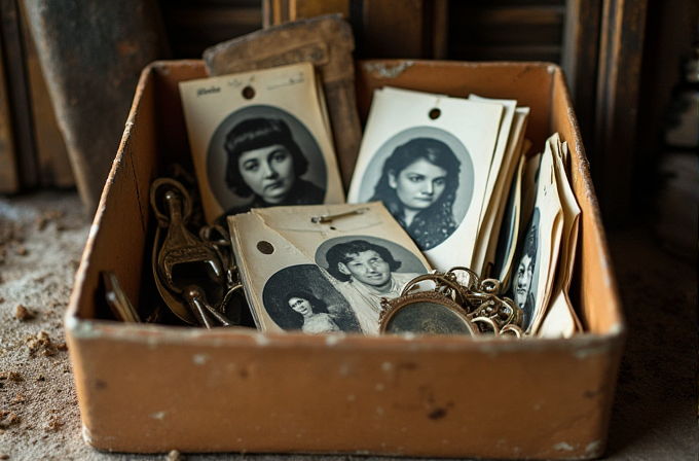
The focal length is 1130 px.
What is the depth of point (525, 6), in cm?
57.0
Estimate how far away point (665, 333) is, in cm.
49.5
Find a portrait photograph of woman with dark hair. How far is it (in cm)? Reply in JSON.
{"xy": [428, 167], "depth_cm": 52.6}
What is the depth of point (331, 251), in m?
0.49
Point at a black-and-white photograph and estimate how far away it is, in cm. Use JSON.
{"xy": [259, 140], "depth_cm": 54.1}
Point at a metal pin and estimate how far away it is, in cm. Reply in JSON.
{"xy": [336, 216], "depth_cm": 51.7}
